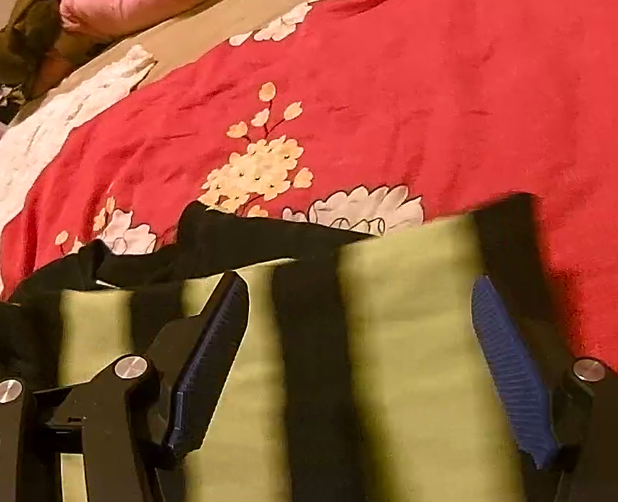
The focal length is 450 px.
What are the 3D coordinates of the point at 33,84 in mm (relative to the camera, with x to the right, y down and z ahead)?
(-753, -400, 969)

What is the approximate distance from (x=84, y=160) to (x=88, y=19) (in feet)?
1.895

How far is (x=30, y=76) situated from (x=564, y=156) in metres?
1.211

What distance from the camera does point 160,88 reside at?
0.464m

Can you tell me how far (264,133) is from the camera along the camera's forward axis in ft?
1.072

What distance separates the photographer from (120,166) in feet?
1.358

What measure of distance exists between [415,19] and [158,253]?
261mm

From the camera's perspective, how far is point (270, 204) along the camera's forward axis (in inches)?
11.07

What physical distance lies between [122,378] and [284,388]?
12.2 cm

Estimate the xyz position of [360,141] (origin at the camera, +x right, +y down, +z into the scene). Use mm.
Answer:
(31, -67, 268)

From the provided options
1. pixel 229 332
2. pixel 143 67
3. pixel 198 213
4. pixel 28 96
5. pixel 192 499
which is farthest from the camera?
pixel 28 96

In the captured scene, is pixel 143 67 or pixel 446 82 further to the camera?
pixel 143 67

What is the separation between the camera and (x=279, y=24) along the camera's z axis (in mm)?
401

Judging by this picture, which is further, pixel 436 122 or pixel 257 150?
pixel 257 150

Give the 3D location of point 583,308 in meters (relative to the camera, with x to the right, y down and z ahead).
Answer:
(0.108, 0.027, 0.153)

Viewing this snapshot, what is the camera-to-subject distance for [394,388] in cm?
16.9

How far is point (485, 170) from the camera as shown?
0.692 ft

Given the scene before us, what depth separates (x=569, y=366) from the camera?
0.077 m

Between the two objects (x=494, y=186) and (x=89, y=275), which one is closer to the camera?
(x=494, y=186)

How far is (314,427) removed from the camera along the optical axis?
0.584 feet

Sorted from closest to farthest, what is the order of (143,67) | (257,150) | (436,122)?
(436,122) < (257,150) < (143,67)

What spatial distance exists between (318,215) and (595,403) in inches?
7.84
